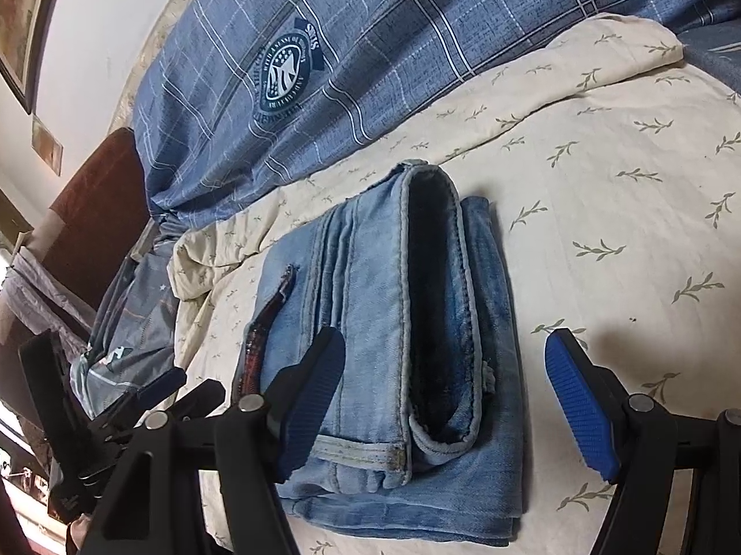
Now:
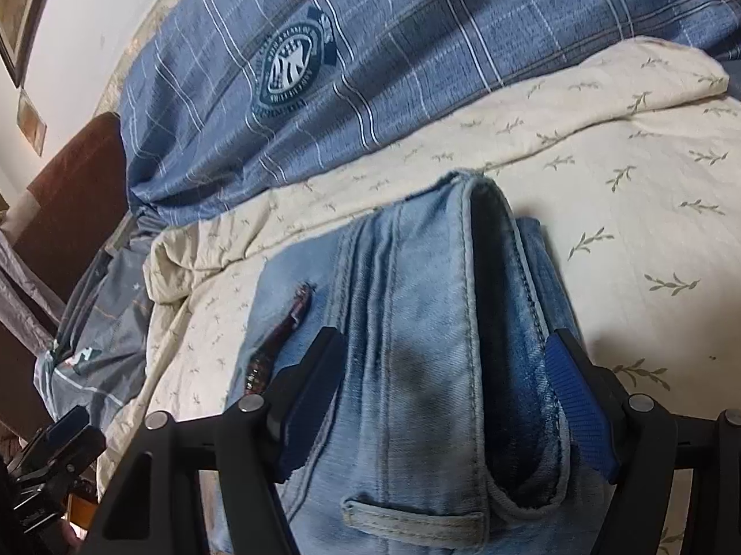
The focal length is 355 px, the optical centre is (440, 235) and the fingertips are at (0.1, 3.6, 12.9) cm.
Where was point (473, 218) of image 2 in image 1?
[411, 200]
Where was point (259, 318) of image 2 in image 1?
[262, 299]
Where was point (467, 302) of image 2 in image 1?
[400, 270]
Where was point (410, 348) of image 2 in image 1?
[360, 310]
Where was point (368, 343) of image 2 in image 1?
[332, 308]
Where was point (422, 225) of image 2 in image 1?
[373, 210]
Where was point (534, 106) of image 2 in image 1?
[497, 92]
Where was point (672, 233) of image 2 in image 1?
[604, 202]
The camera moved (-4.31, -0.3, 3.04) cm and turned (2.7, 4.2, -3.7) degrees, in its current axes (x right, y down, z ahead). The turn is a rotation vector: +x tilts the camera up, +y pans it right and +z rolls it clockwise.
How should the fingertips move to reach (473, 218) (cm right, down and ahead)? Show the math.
In image 1: (411, 200)
Lens distortion: small
With the camera's turn undone = (411, 200) rotated by (-2.7, -4.2, 3.7) degrees = (387, 214)
Disparity in x = 387 − 473 = -86 px
Pixels from centre = 387 − 440 = -53 px
Depth = (focal length × move right − pixels from centre × move ahead) ÷ disparity = (355 × (-4.31) − (-53) × 3.04) ÷ (-86) = (-1530.05 − (-161.12)) ÷ (-86) = -1368.93 ÷ (-86) = 15.9 cm
Right of the camera = (x − centre x) × depth ÷ focal length = (473 − 440) × 15.9 ÷ 355 = 1.5 cm
Down from the camera = (y − centre y) × depth ÷ focal length = (218 − 235) × 15.9 ÷ 355 = -0.8 cm
From the fingertips = (right, down, depth) − fingertips = (1.5, -0.8, 15.9) − (0.1, 3.6, 12.9) = (1.4, -4.4, 3.0) cm
Is that point where the fingertips would close? no
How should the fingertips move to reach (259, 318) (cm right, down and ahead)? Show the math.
In image 1: (262, 299)
Lens distortion: too large to triangulate
Depth by eye ≈ 20.7 cm
Right of the camera ≈ -11.9 cm
Down from the camera ≈ 5.4 cm
From the fingertips = (right, down, depth) − fingertips = (-11.9, 5.4, 20.7) − (0.1, 3.6, 12.9) = (-12.0, 1.8, 7.8) cm
Is that point where the fingertips would close? no
